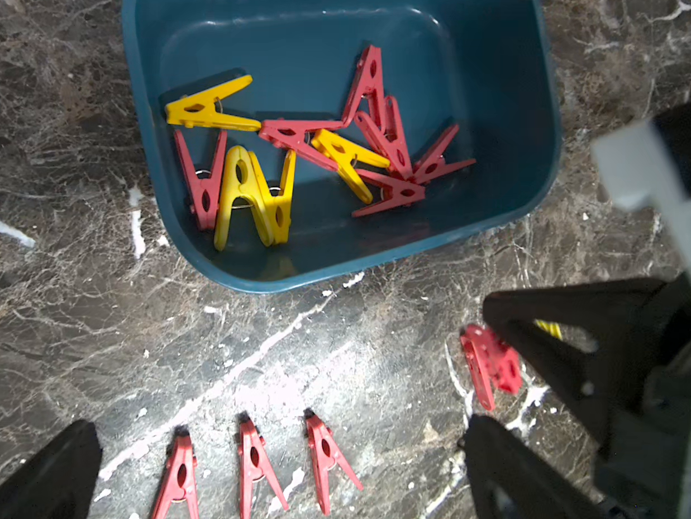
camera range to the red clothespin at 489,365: 12.4 in.
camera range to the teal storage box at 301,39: 9.3 in.
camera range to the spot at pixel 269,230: 8.7 in.
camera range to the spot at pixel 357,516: 11.1 in.
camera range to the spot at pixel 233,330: 9.1 in.
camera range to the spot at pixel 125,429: 8.1 in.
